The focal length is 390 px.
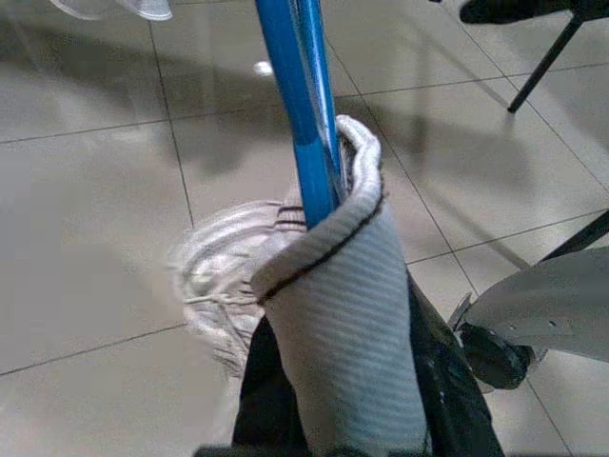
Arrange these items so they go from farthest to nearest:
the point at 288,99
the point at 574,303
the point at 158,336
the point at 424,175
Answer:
1. the point at 424,175
2. the point at 158,336
3. the point at 574,303
4. the point at 288,99

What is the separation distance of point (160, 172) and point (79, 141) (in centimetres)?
21.1

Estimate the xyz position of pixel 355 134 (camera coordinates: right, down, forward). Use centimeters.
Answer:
(0.9, -1.8, 7.0)

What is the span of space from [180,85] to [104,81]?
193 mm

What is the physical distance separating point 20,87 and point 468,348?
1.144m

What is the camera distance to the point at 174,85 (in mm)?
1021

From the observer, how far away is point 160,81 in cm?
101.7

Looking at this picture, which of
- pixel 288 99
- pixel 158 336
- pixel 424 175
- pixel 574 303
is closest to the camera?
pixel 288 99

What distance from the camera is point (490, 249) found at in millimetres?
931

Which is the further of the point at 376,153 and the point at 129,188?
the point at 129,188

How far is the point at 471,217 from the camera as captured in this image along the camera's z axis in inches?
37.88

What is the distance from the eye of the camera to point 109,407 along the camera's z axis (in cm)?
65.5

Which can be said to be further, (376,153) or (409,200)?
(409,200)

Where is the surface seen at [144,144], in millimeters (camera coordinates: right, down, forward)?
(-394, -211, 922)

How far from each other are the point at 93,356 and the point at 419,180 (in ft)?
2.711

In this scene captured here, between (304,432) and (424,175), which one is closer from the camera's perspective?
(304,432)

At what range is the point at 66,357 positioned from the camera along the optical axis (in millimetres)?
683

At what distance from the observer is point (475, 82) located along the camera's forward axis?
1219 millimetres

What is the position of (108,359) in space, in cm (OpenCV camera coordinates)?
(-36.0, 23.3, 69.0)

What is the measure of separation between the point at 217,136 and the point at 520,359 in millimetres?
815

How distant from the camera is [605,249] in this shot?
11.88 inches

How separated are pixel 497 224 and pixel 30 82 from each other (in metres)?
1.235

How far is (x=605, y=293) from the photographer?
0.275 m
